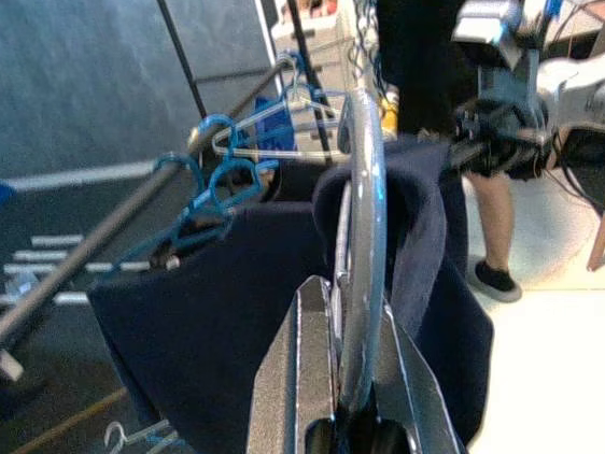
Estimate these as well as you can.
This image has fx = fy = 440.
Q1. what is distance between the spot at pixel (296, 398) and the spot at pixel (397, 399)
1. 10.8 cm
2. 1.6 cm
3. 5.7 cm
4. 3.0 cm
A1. 2

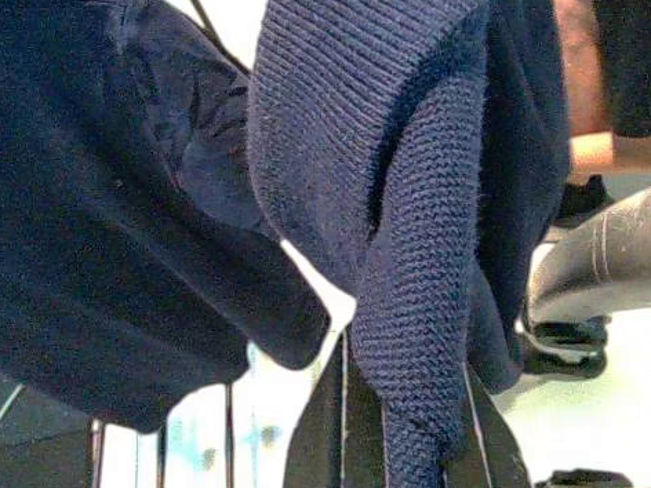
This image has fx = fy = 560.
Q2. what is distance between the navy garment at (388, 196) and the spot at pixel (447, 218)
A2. 0.9 cm

